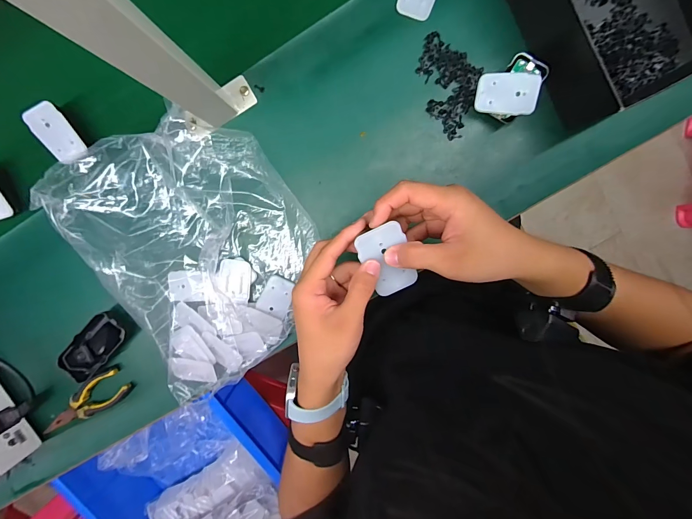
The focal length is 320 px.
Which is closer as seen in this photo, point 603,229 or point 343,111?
point 343,111

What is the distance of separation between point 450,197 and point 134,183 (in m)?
0.398

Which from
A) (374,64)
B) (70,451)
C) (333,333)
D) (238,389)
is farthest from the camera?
(238,389)

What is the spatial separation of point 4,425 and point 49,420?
51 mm

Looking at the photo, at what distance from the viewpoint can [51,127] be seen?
40.3 centimetres

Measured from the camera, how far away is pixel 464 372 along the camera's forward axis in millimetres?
317

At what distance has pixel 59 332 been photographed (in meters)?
0.517

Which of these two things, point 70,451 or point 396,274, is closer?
point 396,274

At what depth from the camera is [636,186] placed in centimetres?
111.0

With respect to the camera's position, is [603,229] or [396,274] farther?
[603,229]

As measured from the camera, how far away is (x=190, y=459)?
0.795 meters

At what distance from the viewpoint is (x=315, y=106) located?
16.31 inches

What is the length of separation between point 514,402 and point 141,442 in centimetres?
76.1

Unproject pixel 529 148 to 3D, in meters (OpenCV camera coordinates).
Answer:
(0.244, -0.148, 0.426)

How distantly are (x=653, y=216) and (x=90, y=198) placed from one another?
1605mm

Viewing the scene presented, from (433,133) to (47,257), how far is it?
61.4 cm

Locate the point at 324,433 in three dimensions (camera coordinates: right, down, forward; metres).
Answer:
(-0.023, 0.189, 0.348)

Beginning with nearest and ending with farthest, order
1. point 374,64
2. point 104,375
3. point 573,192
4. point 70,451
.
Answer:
point 374,64
point 104,375
point 70,451
point 573,192

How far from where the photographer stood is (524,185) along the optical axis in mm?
429

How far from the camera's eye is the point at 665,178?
112.8cm

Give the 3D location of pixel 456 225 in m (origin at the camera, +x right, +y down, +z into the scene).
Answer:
(0.091, -0.028, 0.264)

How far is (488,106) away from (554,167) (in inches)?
5.06

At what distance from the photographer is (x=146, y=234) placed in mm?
436
